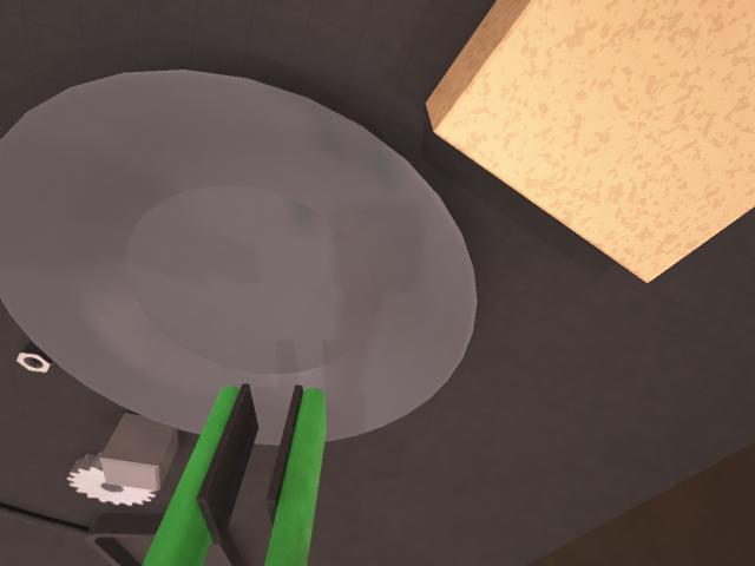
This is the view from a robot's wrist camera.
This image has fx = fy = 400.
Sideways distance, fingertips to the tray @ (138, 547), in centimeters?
Best guess: 17.9 cm left.

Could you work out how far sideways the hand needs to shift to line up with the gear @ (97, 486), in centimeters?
15.4 cm left, approximately.

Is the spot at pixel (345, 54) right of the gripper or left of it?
Should be right.

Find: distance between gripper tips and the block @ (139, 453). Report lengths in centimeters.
Around 14.3 cm, I'd say.

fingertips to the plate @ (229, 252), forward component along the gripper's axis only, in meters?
Estimated 0.054 m.

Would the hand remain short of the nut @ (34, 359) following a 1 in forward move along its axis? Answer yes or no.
Yes

